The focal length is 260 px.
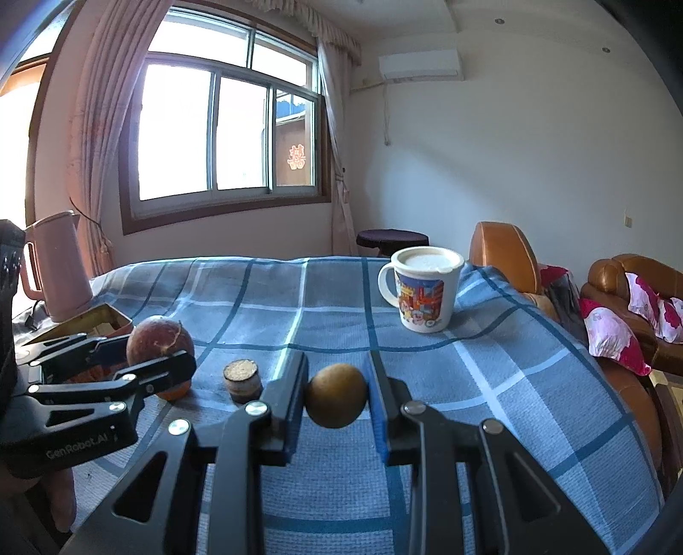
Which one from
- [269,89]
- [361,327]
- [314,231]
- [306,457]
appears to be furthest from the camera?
[314,231]

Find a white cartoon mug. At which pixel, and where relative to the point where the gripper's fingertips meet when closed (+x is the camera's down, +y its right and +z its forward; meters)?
(425, 293), offset (-0.036, 0.112, 0.178)

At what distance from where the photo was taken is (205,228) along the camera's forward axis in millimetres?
1395

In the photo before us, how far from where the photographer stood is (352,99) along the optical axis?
7.244 feet

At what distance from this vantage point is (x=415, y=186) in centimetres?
225.5

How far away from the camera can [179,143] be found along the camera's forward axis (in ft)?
3.842

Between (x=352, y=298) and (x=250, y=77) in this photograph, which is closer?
(x=352, y=298)

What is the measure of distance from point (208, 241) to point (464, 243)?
2104 mm

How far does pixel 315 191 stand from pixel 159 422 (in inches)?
93.77

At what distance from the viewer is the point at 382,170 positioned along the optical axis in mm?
2362

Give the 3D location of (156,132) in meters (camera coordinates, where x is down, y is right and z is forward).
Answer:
(-0.894, -0.995, 1.007)

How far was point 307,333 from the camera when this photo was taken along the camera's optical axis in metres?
0.337

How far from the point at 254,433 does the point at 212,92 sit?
1.895 metres

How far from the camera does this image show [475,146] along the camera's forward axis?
5.928 ft

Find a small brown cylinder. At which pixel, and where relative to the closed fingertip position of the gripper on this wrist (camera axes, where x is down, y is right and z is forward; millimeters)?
(242, 380), offset (41, -81, 83)

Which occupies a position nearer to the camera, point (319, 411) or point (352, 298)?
point (319, 411)

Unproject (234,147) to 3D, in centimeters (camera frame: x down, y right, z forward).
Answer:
(-101.1, -69.1, 152.4)

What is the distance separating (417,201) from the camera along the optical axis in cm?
229.4

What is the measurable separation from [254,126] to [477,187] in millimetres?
1920

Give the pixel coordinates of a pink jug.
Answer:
[58,265]

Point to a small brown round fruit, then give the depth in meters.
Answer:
(337, 401), 0.095 meters
